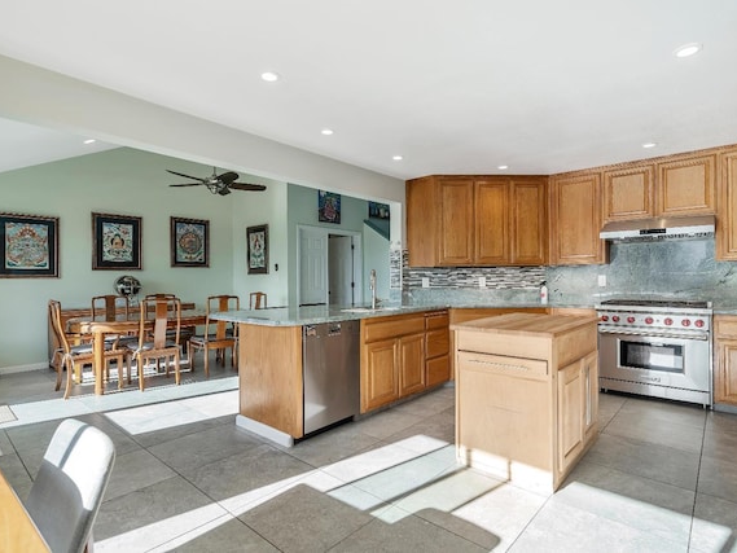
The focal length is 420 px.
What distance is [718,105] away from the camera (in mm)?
2739

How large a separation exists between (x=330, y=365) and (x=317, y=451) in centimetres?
60

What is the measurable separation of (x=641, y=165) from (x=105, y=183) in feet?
22.3

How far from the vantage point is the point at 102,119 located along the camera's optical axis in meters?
2.63

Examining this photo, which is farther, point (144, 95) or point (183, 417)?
point (183, 417)

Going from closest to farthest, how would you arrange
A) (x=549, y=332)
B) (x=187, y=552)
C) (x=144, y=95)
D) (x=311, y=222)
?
(x=187, y=552)
(x=549, y=332)
(x=144, y=95)
(x=311, y=222)

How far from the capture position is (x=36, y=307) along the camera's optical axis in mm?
5549

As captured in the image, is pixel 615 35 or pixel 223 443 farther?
pixel 223 443

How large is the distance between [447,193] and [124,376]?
4.41m

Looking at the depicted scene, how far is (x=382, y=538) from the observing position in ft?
6.07

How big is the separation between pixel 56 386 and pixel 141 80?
3579 mm

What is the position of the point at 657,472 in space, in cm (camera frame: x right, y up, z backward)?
(170, -115, -239)

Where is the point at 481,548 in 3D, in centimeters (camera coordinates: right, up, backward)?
(48, -115, -176)

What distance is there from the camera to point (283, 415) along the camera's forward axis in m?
2.98

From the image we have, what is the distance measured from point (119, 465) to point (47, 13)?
2.45 meters

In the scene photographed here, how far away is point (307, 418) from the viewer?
2.95 m

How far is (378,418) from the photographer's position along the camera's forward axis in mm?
3423

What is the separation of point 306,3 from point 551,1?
103 centimetres

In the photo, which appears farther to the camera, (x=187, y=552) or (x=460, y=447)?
(x=460, y=447)

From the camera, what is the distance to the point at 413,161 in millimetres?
4190

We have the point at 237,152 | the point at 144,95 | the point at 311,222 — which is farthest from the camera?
the point at 311,222

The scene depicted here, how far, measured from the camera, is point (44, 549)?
70 cm

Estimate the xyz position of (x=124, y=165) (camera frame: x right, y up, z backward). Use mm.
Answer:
(-3590, 1645, -6292)
